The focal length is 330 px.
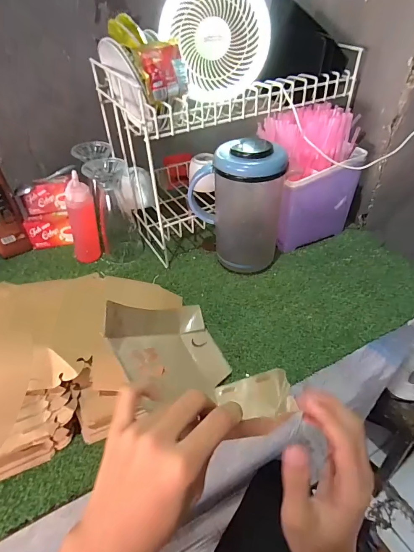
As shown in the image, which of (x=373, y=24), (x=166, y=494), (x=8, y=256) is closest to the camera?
(x=166, y=494)

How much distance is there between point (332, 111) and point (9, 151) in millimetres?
1605

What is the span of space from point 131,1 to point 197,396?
5.729 feet

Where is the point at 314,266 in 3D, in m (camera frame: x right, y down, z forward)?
(0.212, -0.018, 0.648)

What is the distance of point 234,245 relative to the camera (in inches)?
23.90

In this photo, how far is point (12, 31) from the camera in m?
1.383

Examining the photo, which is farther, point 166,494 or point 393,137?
point 393,137

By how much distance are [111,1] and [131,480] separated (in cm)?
181.4

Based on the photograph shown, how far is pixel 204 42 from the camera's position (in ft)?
1.851

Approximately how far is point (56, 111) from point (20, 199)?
120.5 cm

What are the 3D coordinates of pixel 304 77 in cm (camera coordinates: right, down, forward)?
(17.2, -35.0, 57.9)

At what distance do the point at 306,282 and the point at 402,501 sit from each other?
3.737 feet

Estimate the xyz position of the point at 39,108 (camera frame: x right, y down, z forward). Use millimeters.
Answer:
(-808, -806, 1587)

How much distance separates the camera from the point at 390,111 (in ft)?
1.998

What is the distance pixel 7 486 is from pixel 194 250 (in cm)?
48.1

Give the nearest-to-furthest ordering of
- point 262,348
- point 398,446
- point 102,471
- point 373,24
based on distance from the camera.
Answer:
point 102,471 → point 262,348 → point 373,24 → point 398,446

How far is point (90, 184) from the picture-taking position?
0.669m

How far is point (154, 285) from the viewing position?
53.6cm

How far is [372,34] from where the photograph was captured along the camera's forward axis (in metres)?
0.606

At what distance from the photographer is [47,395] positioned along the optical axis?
1.266 ft

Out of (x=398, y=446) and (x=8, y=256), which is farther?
(x=398, y=446)

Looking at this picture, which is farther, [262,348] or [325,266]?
[325,266]

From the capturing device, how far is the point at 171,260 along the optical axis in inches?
26.72
